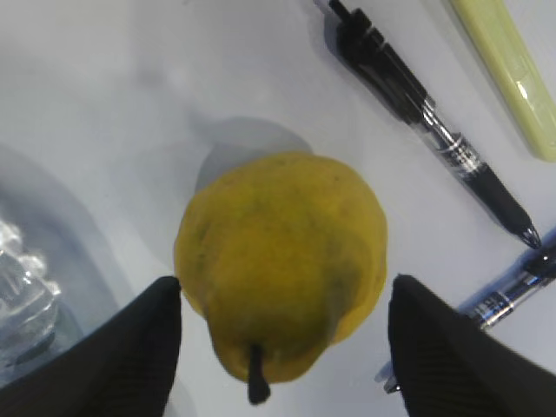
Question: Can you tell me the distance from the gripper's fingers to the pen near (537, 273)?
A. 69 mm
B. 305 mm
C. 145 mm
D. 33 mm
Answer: C

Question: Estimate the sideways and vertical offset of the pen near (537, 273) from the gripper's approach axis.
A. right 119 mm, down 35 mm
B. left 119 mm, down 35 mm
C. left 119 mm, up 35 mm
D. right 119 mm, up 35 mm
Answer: A

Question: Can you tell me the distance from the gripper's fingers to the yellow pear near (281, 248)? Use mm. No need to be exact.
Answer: 21 mm

